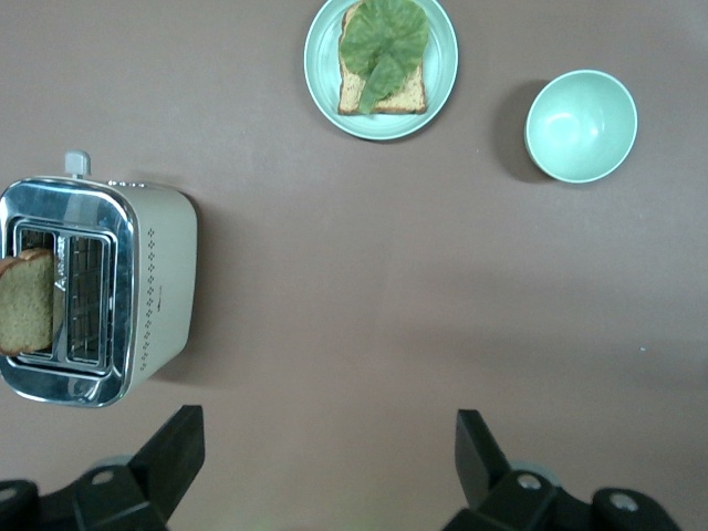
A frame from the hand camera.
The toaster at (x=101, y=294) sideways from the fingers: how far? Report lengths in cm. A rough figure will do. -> left: 26 centimetres
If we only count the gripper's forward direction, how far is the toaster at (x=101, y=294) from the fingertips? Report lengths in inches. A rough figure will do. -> approx. 11 inches
